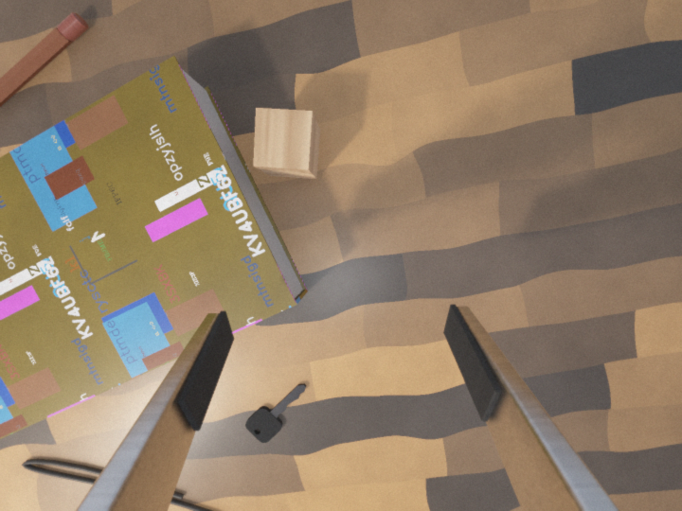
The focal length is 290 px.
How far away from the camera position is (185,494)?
19.6 cm

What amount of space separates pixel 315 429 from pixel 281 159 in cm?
16.6

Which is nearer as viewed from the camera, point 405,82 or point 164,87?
point 164,87

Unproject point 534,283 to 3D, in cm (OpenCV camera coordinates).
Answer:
(11.2, 1.6, 16.6)

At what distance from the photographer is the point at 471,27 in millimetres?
155

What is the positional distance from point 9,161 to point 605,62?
31.5cm

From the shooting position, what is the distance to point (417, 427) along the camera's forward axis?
0.18m

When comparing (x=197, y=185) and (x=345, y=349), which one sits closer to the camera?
(x=197, y=185)

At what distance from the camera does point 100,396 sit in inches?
7.59

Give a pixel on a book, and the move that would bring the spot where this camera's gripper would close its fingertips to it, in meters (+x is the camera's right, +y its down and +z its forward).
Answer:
(127, 244), offset (-0.109, -0.034, 0.025)

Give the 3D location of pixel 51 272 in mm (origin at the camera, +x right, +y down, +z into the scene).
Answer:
(-154, 9, 152)

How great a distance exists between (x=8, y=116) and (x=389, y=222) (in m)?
0.24

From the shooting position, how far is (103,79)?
6.74 inches

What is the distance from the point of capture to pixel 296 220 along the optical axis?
17.2 cm

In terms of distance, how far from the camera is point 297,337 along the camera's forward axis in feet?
0.59

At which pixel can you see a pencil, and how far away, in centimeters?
(41, 55), 16.5 centimeters

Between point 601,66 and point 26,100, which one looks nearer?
point 601,66

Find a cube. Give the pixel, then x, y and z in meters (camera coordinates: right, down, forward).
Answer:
[286, 143], at (-0.027, -0.055, 0.140)

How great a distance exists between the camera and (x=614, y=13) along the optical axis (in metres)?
0.15

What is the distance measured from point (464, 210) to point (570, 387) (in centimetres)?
12.4

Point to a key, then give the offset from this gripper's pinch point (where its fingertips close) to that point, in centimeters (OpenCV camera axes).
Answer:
[270, 416], offset (-4.4, 7.5, 6.0)
